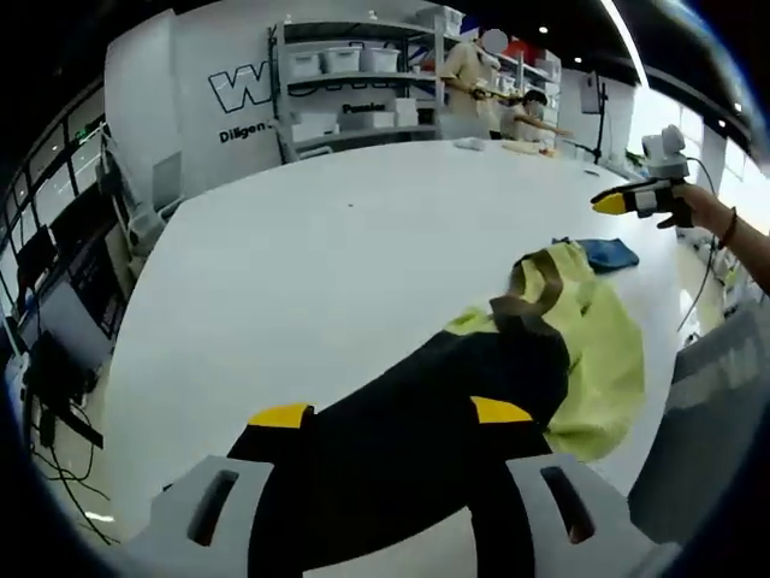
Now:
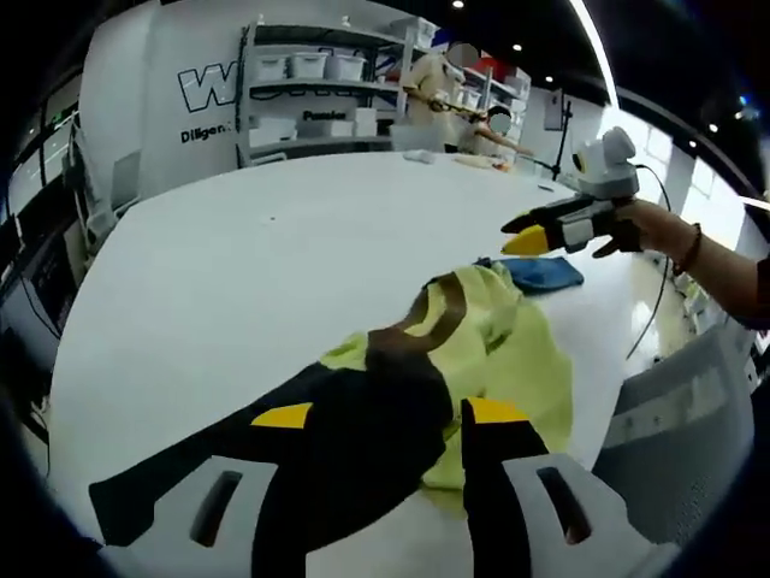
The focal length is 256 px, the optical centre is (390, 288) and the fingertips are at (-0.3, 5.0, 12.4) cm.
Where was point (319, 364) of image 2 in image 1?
[445, 332]
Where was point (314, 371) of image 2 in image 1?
[441, 339]
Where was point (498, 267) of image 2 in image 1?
[576, 246]
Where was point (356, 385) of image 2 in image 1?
[486, 349]
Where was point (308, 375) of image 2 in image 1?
[435, 344]
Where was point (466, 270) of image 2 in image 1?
[553, 247]
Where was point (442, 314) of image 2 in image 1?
[543, 285]
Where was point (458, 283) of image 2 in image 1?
[550, 258]
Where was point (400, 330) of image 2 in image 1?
[516, 297]
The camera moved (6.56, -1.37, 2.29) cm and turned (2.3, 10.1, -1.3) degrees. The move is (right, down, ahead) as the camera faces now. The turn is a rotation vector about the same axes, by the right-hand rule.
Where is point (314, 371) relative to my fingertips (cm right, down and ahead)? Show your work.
Match in image 1: (441, 339)
Lens distortion: too large to triangulate
Depth ≈ 18.2 cm
Right of the camera ≈ -5.8 cm
Down from the camera ≈ 6.3 cm
From the fingertips = (right, down, depth) - fingertips = (-5.8, 6.3, 18.2) - (-0.3, 5.0, 12.4) = (-5.5, 1.3, 5.8) cm
Would the fingertips close on that exact spot? no
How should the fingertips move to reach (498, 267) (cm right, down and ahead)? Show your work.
Match in image 1: (576, 246)
Lens distortion: too large to triangulate
Depth ≈ 29.2 cm
Right of the camera ≈ 13.2 cm
Down from the camera ≈ -2.5 cm
From the fingertips = (right, down, depth) - fingertips = (13.2, -2.5, 29.2) - (-0.3, 5.0, 12.4) = (13.5, -7.5, 16.8) cm
Would the fingertips close on that exact spot? no
